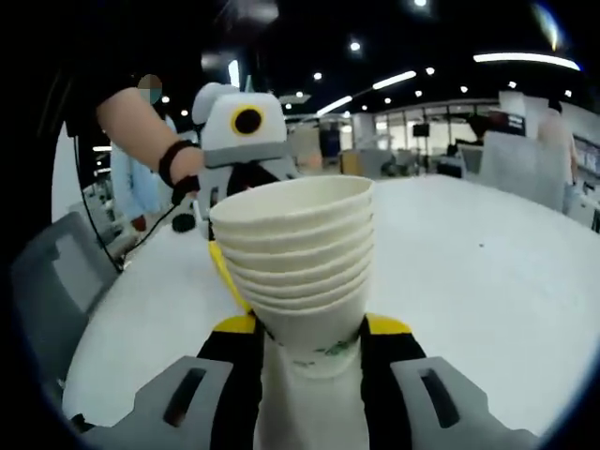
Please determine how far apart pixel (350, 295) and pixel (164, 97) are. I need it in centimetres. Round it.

roughly 488 centimetres

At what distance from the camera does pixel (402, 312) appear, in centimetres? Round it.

Close to 15 centimetres.

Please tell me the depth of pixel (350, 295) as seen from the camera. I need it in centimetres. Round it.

7 centimetres, roughly.

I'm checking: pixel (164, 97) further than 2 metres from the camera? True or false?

true

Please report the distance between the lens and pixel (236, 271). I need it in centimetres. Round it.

It's roughly 7 centimetres from the lens.

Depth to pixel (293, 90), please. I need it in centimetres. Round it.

It's roughly 424 centimetres from the lens.

